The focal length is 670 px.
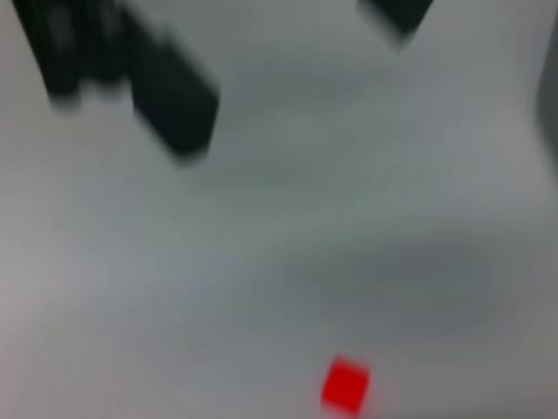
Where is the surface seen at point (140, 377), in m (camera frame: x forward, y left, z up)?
(0.276, 0.057, -0.069)

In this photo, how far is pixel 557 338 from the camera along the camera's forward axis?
0.276 meters

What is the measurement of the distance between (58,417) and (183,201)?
0.371 feet

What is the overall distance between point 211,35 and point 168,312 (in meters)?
0.186

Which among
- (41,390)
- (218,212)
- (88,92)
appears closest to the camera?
(41,390)

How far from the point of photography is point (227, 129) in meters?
0.355

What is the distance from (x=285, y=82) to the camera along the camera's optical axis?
374 millimetres

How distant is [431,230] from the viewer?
1.016 ft

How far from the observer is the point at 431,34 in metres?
0.390

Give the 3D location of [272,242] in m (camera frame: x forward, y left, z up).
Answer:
(0.311, 0.003, -0.015)

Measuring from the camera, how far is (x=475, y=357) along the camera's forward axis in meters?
0.273

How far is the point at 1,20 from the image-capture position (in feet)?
1.391

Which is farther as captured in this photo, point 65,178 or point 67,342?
point 65,178

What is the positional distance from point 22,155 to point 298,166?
0.482 ft

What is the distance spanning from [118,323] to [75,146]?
11.1 cm

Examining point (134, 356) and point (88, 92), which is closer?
point (134, 356)

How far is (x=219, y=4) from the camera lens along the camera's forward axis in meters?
0.419

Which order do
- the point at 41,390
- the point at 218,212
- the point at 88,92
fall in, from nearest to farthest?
the point at 41,390 < the point at 218,212 < the point at 88,92

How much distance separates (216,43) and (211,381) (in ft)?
0.689

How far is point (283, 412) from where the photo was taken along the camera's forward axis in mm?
264

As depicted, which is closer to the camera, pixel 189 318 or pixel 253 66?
pixel 189 318

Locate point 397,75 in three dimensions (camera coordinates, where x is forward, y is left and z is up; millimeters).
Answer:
(372, -65, 74)

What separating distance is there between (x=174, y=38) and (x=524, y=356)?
0.263 meters
